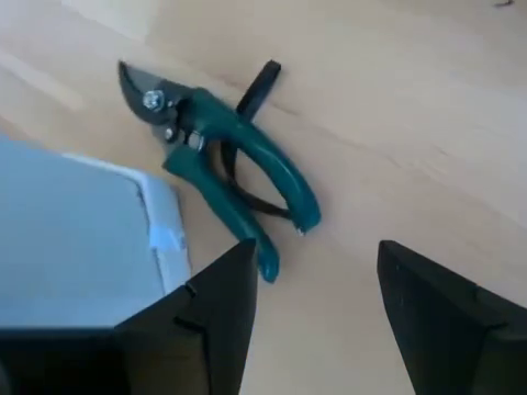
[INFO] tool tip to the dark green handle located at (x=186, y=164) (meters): 0.107
